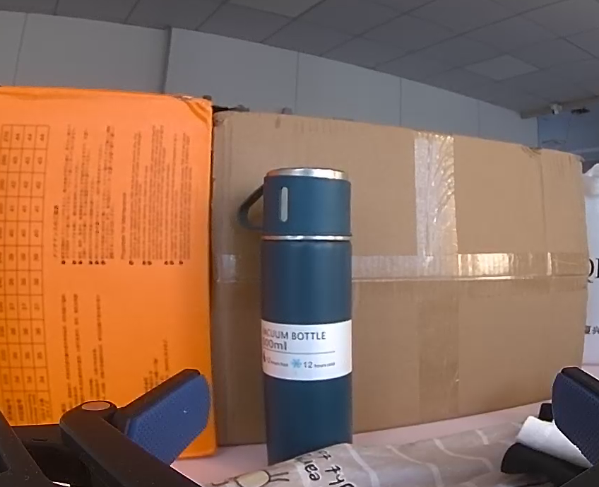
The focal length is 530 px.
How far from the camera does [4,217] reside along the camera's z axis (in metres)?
0.351

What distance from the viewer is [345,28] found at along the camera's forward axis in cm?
391.0

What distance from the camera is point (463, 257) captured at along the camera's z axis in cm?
48.8

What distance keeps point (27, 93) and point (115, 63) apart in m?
3.778

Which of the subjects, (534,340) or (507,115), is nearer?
(534,340)

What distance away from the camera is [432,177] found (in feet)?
1.582

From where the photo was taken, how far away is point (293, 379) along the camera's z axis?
0.357m

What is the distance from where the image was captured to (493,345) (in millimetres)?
498

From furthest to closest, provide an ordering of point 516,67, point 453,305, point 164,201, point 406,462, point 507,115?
point 507,115 → point 516,67 → point 453,305 → point 164,201 → point 406,462

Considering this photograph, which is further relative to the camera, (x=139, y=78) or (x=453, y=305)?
(x=139, y=78)

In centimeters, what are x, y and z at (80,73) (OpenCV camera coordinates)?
(-166.8, -124.5, 358.1)

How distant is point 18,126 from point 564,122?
20.469 ft

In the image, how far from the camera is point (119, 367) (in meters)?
0.379

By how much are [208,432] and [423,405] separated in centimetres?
20.6

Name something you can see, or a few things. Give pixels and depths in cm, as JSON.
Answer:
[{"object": "taped cardboard box", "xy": [452, 282], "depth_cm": 48.4}, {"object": "orange box", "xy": [88, 254], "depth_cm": 37.4}, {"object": "blue vacuum bottle", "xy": [307, 317], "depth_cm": 35.7}, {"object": "sheet", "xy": [417, 473], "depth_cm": 33.1}]

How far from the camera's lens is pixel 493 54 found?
416.2cm

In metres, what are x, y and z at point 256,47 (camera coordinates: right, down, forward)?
(-0.398, -1.622, 4.213)

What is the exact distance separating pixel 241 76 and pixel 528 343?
4000 mm
